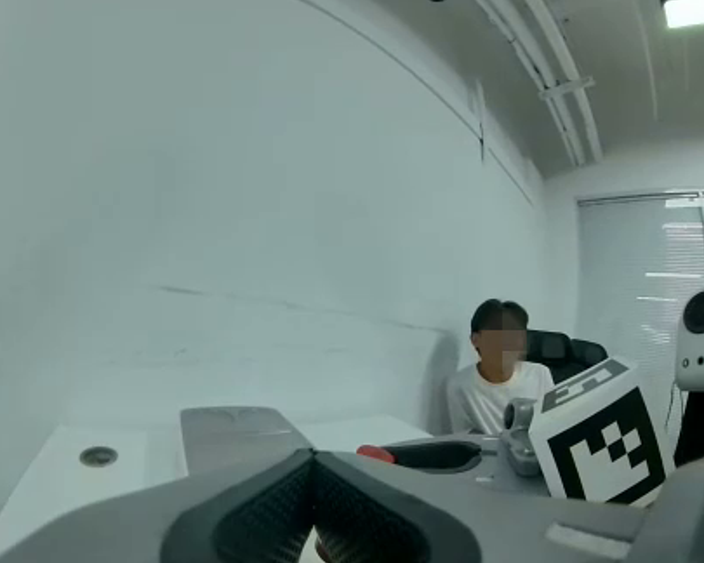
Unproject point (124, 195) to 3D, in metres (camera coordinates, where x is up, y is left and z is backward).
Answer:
(0.194, 0.448, -0.413)

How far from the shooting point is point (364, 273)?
2.586 feet

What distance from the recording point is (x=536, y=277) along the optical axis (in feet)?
6.318

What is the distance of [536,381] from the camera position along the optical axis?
0.887 metres

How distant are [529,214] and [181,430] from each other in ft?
7.913

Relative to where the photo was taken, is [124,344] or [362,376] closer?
[124,344]

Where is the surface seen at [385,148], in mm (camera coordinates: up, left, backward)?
(460, -119, -887)

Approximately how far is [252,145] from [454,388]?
1.058 meters

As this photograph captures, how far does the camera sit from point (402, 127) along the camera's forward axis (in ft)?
3.152

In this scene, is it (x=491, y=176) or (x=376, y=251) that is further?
(x=491, y=176)

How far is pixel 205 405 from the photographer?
1.572 ft

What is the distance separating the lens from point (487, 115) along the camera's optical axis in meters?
1.613

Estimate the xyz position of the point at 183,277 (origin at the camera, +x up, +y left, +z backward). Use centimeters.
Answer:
(1.9, 34.8, -48.1)

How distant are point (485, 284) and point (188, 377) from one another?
1347mm

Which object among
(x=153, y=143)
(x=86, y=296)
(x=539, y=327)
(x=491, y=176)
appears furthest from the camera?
(x=539, y=327)

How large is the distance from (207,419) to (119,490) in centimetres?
18.7

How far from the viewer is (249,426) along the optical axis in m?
0.383

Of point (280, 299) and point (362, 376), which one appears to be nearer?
point (280, 299)

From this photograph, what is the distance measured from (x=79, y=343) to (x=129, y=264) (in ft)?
0.614

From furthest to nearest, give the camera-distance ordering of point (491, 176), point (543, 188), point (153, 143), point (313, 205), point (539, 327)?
point (543, 188), point (539, 327), point (491, 176), point (313, 205), point (153, 143)

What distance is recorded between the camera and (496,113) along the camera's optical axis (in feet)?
5.701

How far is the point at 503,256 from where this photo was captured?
58.18 inches

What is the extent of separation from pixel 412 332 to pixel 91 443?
3.093ft
